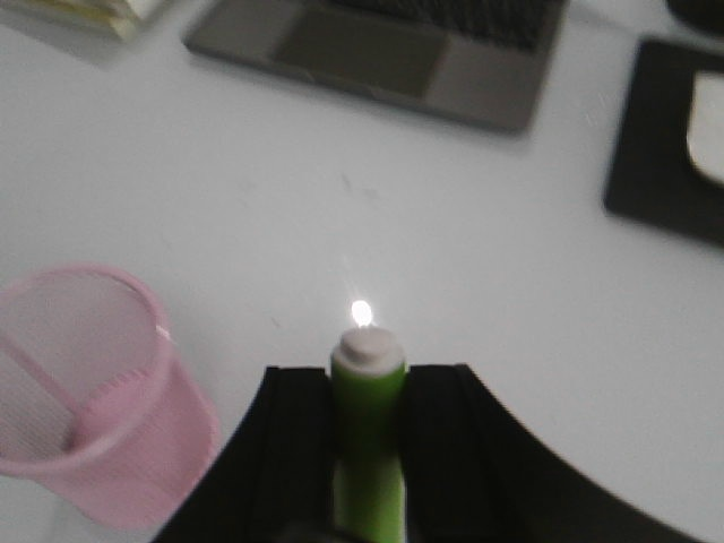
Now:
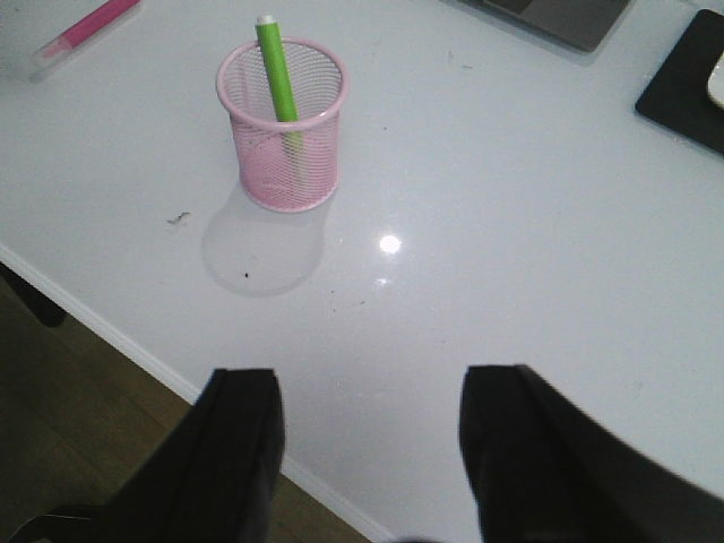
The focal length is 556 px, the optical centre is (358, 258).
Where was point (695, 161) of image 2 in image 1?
[701, 266]
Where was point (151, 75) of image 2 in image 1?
out of view
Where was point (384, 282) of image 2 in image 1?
out of view
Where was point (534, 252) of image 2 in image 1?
hidden
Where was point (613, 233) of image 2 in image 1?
[625, 415]
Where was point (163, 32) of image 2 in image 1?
out of view
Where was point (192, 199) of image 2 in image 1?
out of view
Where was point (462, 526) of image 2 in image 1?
out of view
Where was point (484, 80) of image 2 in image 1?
[395, 205]
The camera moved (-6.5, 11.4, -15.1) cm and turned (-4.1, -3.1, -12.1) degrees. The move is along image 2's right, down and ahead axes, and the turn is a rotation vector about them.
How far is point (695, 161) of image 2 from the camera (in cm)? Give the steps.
Match in image 1: (701, 266)
Lens distortion: small
Corrected for the turn = (701, 266) rotated by (4.1, 3.1, 12.1) degrees = (737, 303)
Disparity in y = 303 - 161 = 142 px
Pixels from centre = 303 - 258 = 45 px
Depth = (focal length * move down - pixels from centre * move ahead) / disparity = (556 * 11.4 - 45 * (-15.1)) / 142 = (6338.4 - (-679.5)) / 142 = 7017.9 / 142 = 49.4 cm
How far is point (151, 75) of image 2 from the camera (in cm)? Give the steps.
Match in image 1: out of view, so can't triangulate
Depth ~ 51.6 cm
